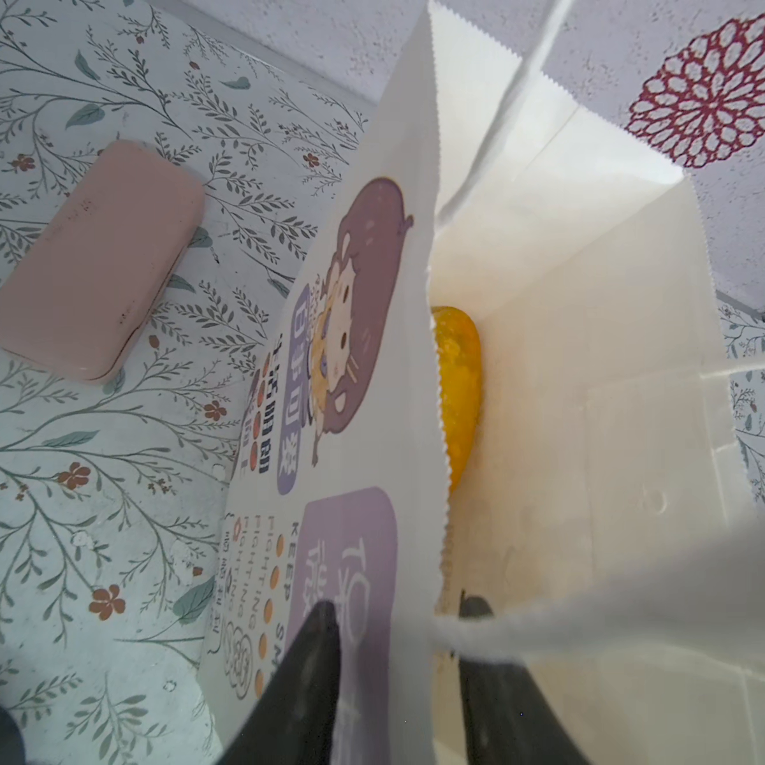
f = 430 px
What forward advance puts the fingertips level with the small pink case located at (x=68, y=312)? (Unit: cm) 19.9
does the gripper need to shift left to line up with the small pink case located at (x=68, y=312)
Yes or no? Yes.
